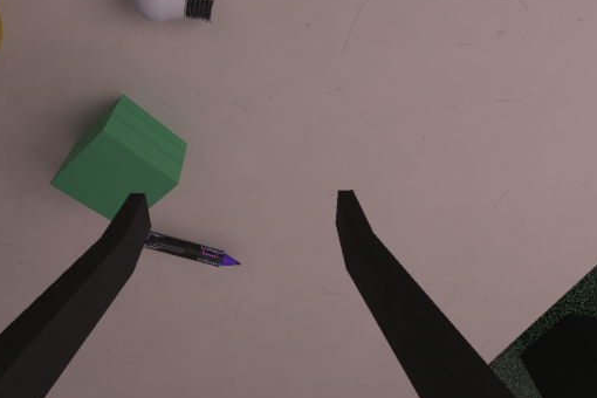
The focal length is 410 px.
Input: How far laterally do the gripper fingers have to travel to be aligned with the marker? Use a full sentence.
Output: The left-right offset of the marker with respect to the end effector is 5.2 cm left.
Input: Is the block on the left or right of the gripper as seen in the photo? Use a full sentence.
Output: Compared with the jaws, the block is off to the left.
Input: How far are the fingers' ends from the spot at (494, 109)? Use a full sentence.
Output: The separation between the fingertips and the spot at (494, 109) measures 19.9 cm.
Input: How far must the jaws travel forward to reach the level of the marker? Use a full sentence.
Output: The forward offset of the marker from the gripper's fingertips along the gripper's axis is 11.9 cm.
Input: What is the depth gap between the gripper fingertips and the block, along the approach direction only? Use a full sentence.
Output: The gripper's remaining advance to be level with the block is 7.6 cm.
